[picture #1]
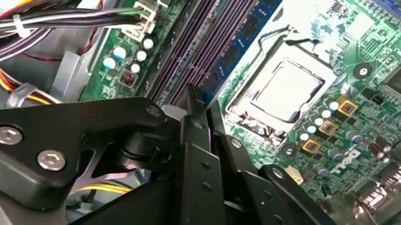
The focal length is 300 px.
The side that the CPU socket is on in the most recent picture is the right.
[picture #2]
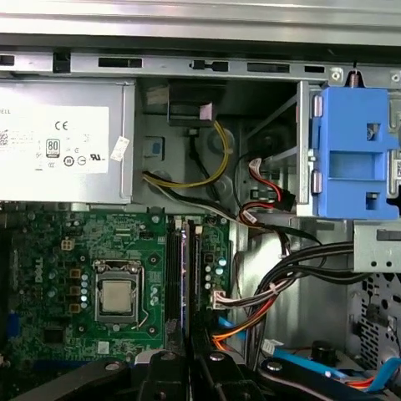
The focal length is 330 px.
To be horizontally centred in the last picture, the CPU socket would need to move right.
